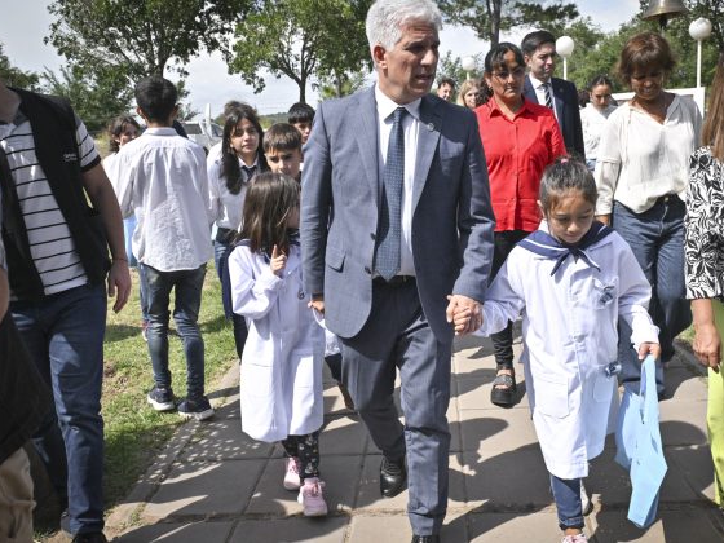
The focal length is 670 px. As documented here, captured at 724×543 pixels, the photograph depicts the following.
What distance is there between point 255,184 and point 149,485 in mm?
1643

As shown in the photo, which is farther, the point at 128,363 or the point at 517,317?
the point at 128,363

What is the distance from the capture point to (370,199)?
2.63 metres

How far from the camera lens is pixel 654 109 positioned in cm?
382

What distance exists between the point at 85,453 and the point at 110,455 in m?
1.11

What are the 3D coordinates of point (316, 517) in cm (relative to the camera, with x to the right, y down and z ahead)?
(-21, 112, 307)

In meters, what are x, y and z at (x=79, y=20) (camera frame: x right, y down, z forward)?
(-10.57, -9.45, 25.94)

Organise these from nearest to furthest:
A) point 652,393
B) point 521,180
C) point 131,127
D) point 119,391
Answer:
point 652,393 → point 521,180 → point 119,391 → point 131,127

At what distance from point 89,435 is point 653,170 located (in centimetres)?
321

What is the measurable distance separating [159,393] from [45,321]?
177cm

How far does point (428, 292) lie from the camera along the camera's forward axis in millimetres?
2661

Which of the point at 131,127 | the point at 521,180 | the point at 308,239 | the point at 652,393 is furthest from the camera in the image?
the point at 131,127

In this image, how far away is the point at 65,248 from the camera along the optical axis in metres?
2.84

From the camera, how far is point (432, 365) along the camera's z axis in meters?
2.71

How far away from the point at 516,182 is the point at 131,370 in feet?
11.2

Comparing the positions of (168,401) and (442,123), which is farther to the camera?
(168,401)

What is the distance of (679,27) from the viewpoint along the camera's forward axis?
2829cm

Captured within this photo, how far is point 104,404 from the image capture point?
4802 mm

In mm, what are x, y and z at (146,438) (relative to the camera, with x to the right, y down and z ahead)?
(-1276, 997, 4083)

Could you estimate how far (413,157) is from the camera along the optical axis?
2629 mm

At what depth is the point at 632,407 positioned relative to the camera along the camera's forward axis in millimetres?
2468

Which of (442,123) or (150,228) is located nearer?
(442,123)

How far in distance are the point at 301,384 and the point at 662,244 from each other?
2.30m
